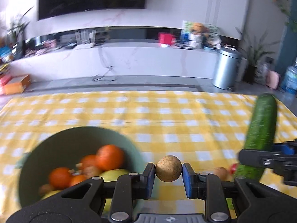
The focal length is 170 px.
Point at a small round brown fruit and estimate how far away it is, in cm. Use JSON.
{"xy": [168, 168], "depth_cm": 14.7}
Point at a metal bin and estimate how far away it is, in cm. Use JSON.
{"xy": [226, 68], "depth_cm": 150.8}
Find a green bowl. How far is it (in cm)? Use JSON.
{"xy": [78, 133], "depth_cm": 25.8}
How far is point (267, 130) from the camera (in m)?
0.170
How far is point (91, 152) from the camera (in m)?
0.277
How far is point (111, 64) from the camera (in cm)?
151.1
